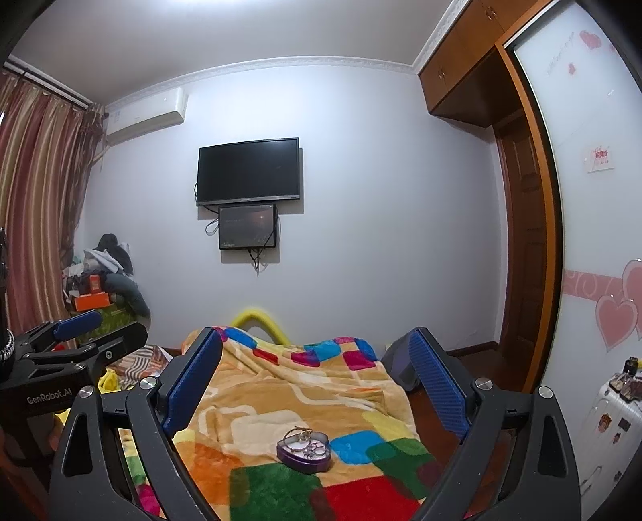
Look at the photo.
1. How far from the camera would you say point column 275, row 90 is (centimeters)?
Around 155.3 centimeters
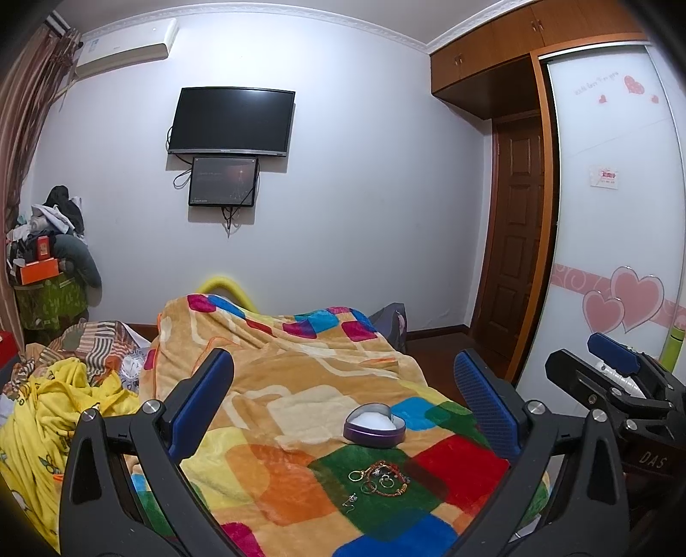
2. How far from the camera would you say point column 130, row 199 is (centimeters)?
Around 115.7 centimeters
